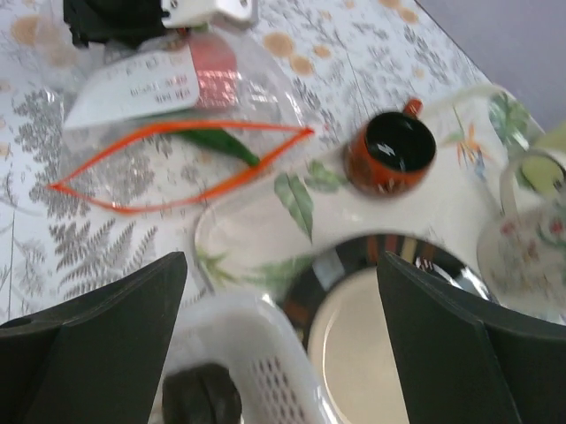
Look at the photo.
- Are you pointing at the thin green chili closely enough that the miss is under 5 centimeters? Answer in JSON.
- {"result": false}
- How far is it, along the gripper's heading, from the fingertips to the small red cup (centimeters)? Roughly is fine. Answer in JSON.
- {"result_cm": 20}
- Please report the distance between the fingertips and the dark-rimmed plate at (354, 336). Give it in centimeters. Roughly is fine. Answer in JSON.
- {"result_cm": 18}
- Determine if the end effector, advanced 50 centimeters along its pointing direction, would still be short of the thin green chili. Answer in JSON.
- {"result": false}
